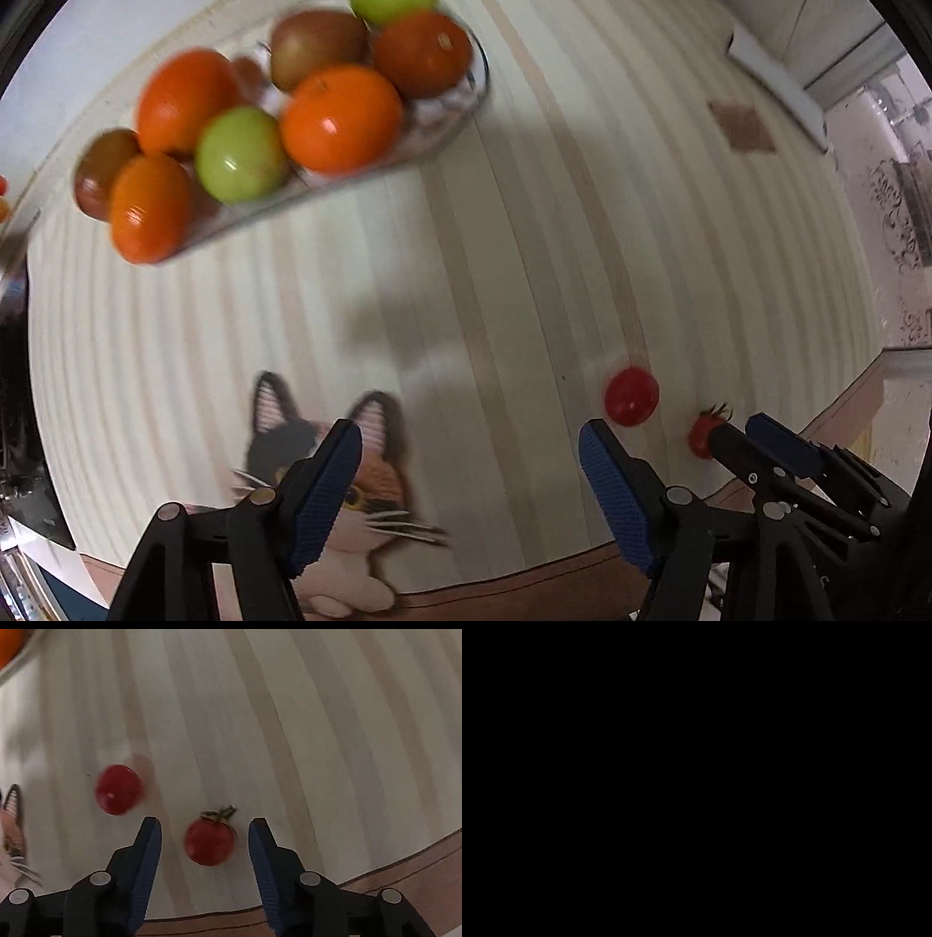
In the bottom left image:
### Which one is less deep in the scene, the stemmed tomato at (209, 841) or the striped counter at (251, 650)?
the stemmed tomato

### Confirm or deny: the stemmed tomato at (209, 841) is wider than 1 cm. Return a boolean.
true

